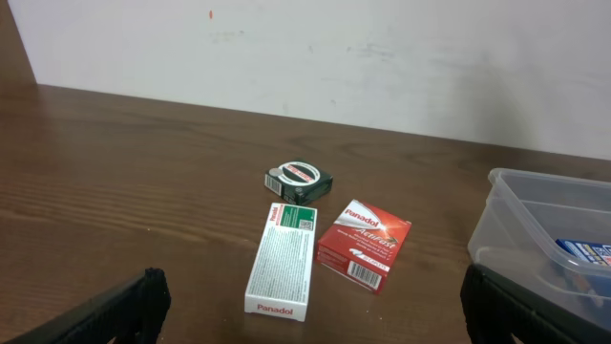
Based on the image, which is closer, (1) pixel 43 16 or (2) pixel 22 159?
(2) pixel 22 159

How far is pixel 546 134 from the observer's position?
0.598 metres

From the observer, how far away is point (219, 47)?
0.544 m

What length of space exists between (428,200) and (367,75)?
0.839 feet

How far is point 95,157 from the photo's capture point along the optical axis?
0.419 metres

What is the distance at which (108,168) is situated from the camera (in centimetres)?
40.1

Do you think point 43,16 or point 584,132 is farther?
point 584,132

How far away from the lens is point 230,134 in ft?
1.714

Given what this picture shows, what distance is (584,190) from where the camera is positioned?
0.330 meters

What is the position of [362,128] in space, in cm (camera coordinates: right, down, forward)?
(10.5, -8.7, 60.3)

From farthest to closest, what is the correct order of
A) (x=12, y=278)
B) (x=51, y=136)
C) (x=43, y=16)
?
(x=43, y=16) → (x=51, y=136) → (x=12, y=278)

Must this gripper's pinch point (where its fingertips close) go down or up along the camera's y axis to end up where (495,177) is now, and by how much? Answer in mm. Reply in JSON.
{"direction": "up", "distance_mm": 30}

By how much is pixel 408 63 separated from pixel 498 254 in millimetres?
360

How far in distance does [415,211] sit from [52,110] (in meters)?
0.604

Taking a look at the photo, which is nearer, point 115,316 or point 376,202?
point 115,316

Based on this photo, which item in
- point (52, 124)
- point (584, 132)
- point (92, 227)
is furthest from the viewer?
point (584, 132)

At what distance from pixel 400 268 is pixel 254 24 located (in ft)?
1.455

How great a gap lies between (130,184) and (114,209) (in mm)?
48

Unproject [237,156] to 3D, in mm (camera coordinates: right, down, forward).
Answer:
(-106, -25, 465)

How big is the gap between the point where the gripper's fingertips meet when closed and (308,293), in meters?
0.196

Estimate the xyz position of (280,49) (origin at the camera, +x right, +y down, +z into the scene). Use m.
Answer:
(-0.049, -0.216, 0.540)

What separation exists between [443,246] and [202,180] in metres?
0.305

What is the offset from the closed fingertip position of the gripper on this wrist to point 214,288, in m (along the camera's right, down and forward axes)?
(-0.081, 0.067, 0.176)

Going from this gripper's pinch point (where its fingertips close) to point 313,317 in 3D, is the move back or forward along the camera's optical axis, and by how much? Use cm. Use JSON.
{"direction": "forward", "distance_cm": 16.4}

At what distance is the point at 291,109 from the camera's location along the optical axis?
598 millimetres

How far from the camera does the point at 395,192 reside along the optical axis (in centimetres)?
43.3

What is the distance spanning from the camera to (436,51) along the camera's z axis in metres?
0.528
